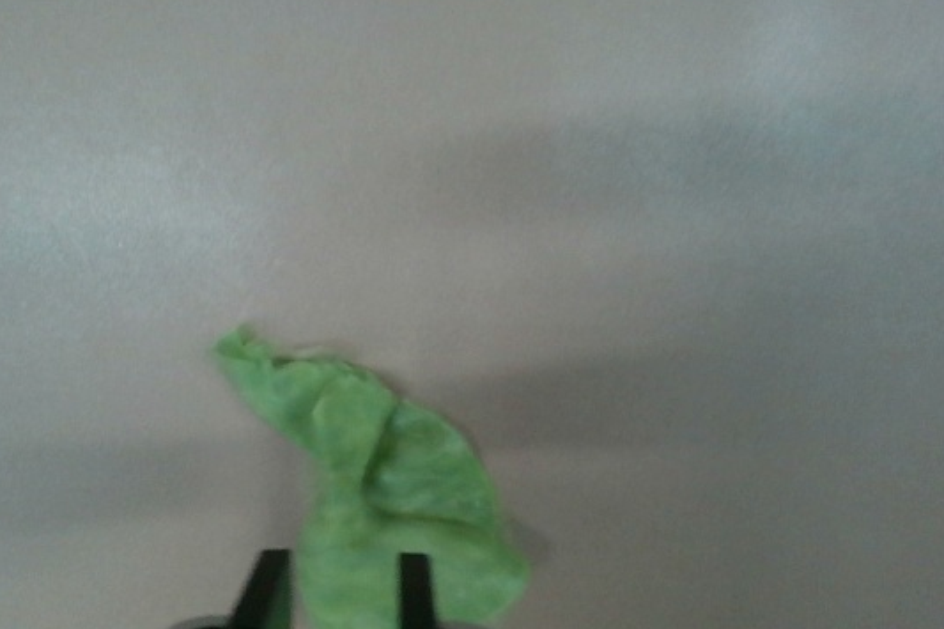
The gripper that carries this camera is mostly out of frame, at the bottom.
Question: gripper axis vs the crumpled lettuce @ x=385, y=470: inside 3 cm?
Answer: Yes

